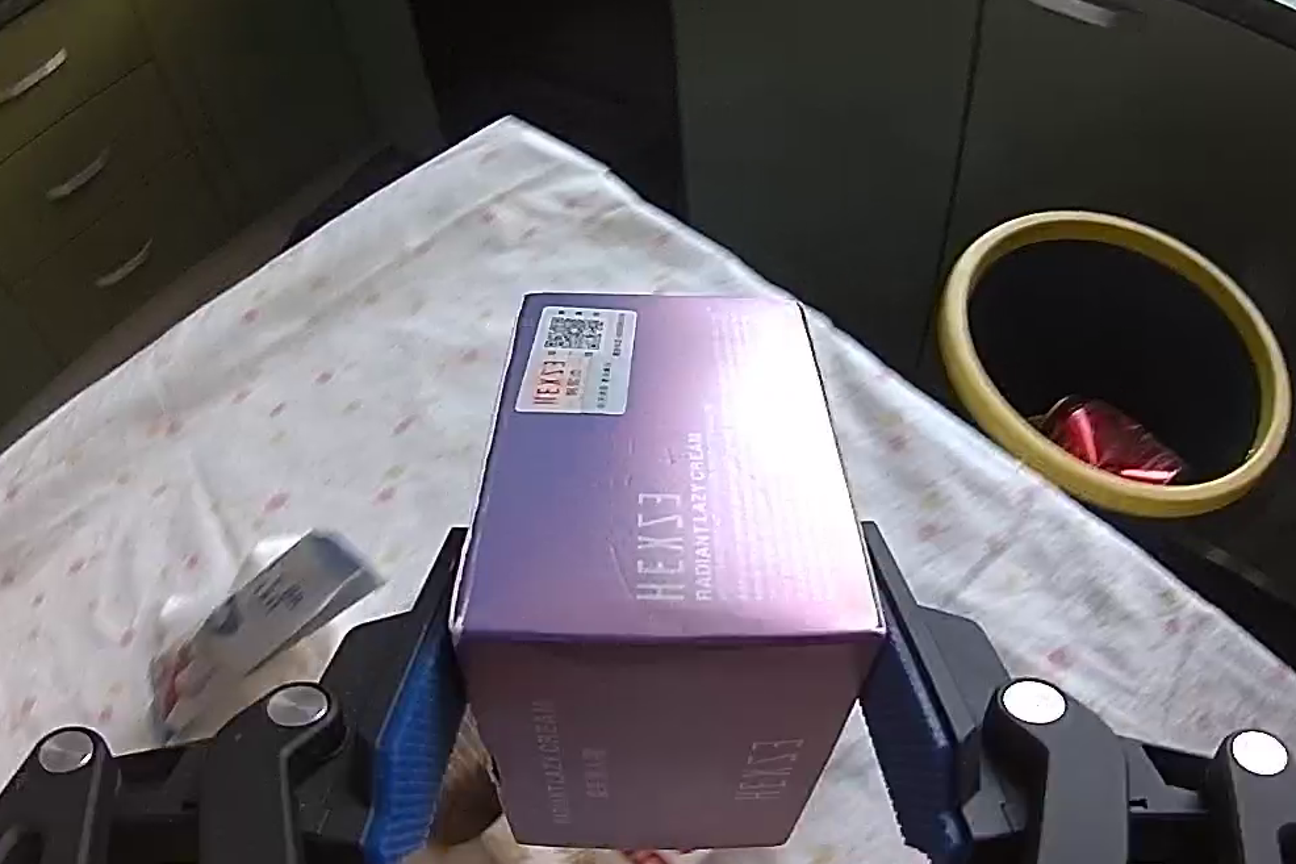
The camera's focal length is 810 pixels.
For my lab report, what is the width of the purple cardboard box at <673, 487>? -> Around 1.9 in across.
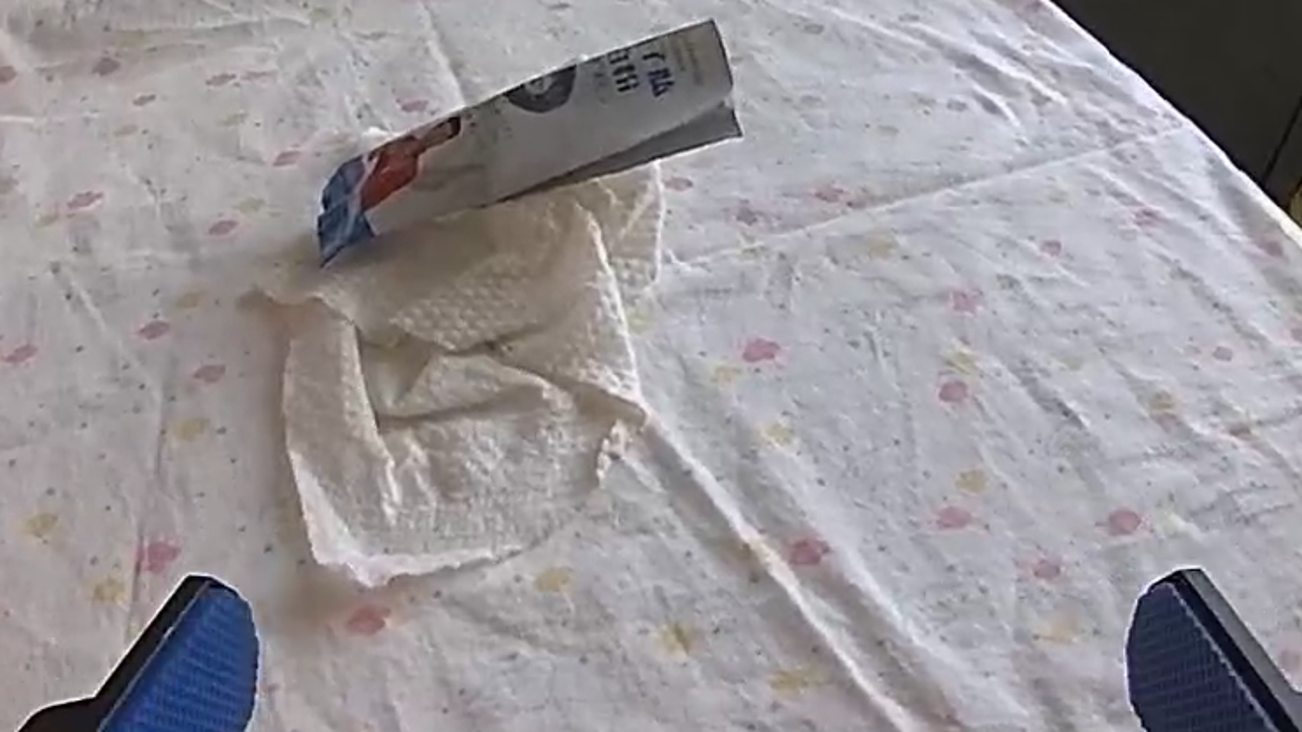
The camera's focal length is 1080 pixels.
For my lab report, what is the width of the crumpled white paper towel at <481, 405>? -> Around 3.6 in across.
